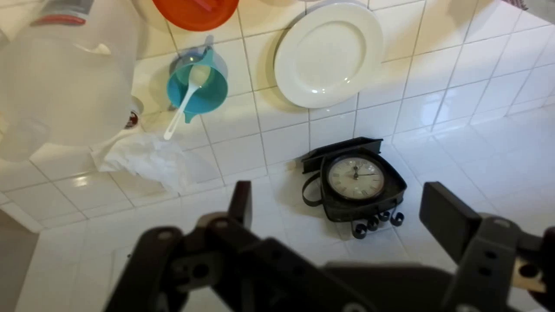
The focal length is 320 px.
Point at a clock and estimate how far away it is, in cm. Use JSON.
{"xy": [363, 185], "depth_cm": 68.7}
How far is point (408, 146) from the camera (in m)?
0.808
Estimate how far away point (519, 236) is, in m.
0.110
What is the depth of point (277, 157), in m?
0.754
